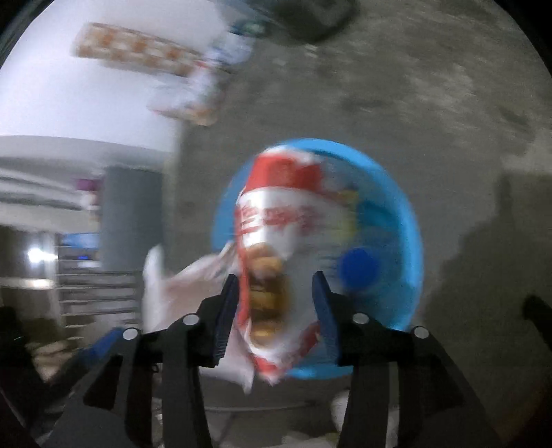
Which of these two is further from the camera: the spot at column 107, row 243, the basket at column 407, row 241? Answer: The spot at column 107, row 243.
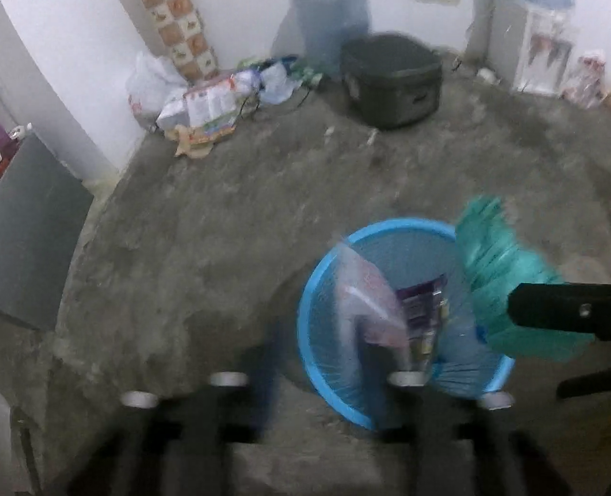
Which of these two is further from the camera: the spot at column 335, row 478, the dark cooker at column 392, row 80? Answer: The dark cooker at column 392, row 80.
